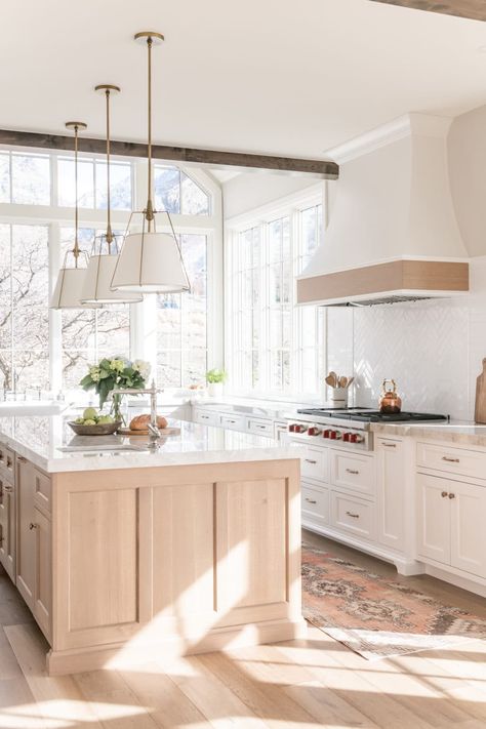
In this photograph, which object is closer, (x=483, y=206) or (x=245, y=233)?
(x=483, y=206)

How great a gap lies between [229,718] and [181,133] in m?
3.89

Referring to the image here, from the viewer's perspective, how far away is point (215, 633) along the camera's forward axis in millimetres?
3658

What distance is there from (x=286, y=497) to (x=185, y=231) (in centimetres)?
540

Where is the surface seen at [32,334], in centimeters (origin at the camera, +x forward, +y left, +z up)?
(816, 211, 30)

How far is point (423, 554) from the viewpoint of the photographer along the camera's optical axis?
15.8 feet

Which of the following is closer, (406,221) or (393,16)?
(393,16)

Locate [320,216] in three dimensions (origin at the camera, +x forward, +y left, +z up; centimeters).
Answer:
(707, -67, 129)

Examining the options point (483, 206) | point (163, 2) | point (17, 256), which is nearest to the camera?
point (163, 2)

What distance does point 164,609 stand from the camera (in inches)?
141

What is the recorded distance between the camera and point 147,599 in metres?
3.54

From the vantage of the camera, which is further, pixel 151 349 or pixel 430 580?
pixel 151 349

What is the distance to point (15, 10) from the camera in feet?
11.9

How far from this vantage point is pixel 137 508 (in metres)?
3.52

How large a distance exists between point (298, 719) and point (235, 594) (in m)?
0.82

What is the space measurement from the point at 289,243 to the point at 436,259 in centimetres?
263

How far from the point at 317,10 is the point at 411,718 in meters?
2.96

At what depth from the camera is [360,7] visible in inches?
141

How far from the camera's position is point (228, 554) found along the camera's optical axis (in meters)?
3.70

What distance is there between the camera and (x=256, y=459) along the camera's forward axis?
3682 mm

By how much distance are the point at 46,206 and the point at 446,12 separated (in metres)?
5.93

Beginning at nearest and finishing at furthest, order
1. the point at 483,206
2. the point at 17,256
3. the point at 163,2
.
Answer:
the point at 163,2, the point at 483,206, the point at 17,256

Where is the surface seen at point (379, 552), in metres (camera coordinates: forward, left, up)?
(5.15, -0.87, -1.19)
